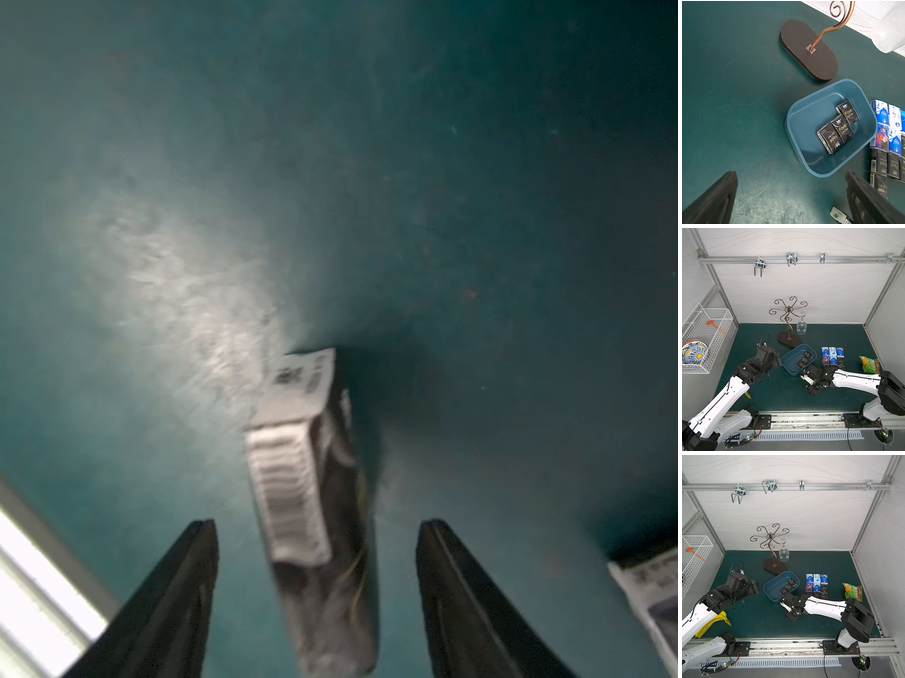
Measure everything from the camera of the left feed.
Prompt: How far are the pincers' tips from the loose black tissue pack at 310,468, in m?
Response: ~0.029 metres

